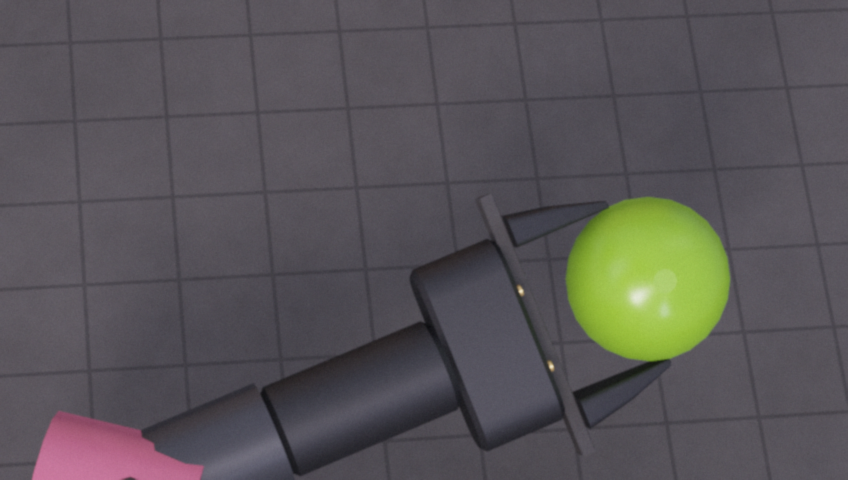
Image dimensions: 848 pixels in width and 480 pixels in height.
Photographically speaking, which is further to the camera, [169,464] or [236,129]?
[236,129]

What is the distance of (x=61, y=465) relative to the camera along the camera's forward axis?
42.73 inches

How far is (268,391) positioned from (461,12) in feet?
1.031

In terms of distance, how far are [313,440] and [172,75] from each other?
11.24 inches

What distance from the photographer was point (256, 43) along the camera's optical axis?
1.338 metres

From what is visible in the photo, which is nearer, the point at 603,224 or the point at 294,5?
the point at 603,224

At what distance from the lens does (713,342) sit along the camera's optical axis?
4.220 ft

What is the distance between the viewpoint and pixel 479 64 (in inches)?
52.95

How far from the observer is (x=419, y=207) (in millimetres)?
1305

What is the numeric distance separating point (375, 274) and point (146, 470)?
9.05 inches

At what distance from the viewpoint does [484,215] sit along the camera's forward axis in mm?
1130

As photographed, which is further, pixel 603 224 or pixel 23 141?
pixel 23 141

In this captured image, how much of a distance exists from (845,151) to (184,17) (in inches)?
13.19

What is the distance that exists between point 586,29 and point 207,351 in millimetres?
262

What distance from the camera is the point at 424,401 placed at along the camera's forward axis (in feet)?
3.647

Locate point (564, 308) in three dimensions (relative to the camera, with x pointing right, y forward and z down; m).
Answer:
(0.067, 1.287, 0.033)

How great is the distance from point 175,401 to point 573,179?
22.7cm

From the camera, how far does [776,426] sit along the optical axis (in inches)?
49.96

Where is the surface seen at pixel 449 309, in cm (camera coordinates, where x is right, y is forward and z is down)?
(1.1, 111.5, 2.9)

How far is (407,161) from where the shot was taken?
1.316 metres

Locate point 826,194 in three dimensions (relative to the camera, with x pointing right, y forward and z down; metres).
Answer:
(0.198, 1.330, -0.022)
